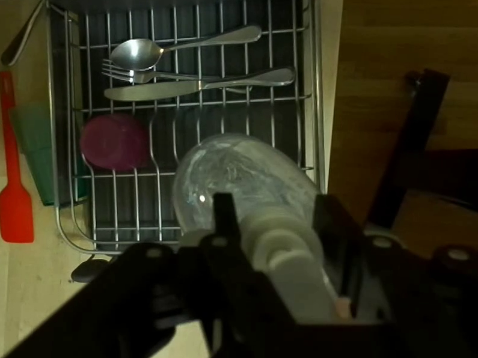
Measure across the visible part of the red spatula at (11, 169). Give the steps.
Actual span ≈ 26.0 cm
Edges: (4, 71), (17, 242)
Span in pixels = √((17 − 4)² + (242 − 71)²) = 171 px
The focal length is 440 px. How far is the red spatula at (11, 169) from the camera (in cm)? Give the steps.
Depth = focal length × actual span / span in pixels = 440 × 26.0 / 171 = 66.9 cm
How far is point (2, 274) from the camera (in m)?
0.682
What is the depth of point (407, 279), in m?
0.101
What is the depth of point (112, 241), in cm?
60.4
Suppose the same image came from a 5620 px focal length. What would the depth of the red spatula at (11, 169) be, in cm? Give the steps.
Depth = focal length × actual span / span in pixels = 5620 × 26.0 / 171 = 854.5 cm
